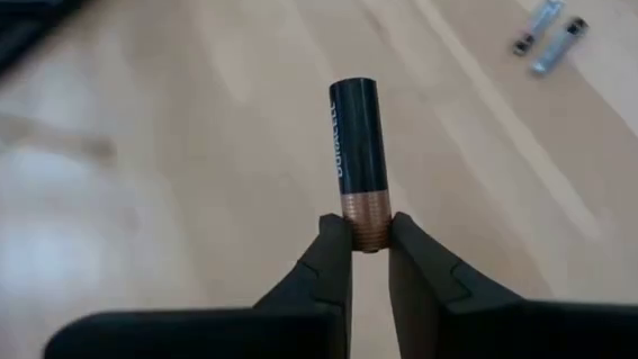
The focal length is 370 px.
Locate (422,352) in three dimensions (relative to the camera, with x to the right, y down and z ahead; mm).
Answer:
(20, 34, 71)

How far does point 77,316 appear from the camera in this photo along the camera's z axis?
0.36m

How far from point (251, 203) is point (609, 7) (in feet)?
0.96

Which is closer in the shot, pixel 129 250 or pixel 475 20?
pixel 475 20

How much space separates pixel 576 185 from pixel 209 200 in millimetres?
278

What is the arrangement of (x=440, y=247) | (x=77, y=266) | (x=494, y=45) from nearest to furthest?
(x=440, y=247) → (x=494, y=45) → (x=77, y=266)

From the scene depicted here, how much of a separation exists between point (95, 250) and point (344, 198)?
356mm

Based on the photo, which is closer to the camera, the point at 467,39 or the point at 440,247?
the point at 440,247

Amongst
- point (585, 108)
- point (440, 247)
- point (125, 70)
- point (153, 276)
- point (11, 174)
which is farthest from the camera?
point (11, 174)

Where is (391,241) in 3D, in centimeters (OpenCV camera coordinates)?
(1.9, 1.6, 9.4)

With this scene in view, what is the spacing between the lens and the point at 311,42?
12.42 inches

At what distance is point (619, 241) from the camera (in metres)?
0.21

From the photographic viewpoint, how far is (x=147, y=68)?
387 mm

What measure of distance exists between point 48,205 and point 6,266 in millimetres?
86

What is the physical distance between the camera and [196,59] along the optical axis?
0.36 metres

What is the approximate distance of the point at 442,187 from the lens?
0.830ft

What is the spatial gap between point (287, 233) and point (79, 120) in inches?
11.46

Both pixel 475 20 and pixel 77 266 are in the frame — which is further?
pixel 77 266

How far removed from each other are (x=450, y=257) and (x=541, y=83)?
0.22 meters

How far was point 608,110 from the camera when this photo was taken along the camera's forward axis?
0.22m

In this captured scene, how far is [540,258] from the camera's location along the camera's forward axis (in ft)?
0.73

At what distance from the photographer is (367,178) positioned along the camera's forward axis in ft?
0.33

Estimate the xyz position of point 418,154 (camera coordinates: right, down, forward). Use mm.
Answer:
(72, -18, 263)
